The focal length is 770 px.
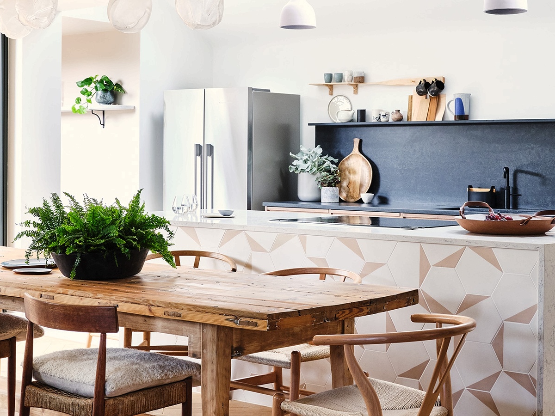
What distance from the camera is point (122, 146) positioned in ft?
22.2

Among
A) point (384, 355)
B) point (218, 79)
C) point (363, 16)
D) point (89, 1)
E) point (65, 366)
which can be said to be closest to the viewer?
point (65, 366)

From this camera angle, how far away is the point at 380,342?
2050 mm

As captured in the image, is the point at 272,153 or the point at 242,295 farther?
the point at 272,153

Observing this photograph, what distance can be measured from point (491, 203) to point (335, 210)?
1168 millimetres

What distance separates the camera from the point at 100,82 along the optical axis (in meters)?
6.64

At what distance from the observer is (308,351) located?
294cm

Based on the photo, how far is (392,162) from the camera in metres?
6.30

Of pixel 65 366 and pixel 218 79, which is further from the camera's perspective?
pixel 218 79

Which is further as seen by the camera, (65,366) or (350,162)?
(350,162)

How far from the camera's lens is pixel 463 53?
19.1ft

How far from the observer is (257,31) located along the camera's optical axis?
6.66m

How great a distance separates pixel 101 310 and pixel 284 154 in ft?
14.8

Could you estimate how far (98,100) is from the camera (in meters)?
6.69

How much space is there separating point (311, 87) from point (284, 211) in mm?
1187

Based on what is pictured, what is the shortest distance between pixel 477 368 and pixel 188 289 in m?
1.20

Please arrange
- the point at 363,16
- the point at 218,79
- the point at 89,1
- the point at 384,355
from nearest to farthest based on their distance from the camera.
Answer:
the point at 384,355 → the point at 89,1 → the point at 363,16 → the point at 218,79

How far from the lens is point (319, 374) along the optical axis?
3432mm

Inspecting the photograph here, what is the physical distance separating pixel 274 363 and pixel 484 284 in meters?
0.86

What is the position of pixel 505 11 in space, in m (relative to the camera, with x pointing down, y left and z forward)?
(-0.90, -1.05, 3.55)

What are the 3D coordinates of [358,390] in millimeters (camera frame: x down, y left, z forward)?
(545, -243, 2308)

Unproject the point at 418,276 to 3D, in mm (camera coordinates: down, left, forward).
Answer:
(278, -576, 3143)

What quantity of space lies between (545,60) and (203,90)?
8.67ft
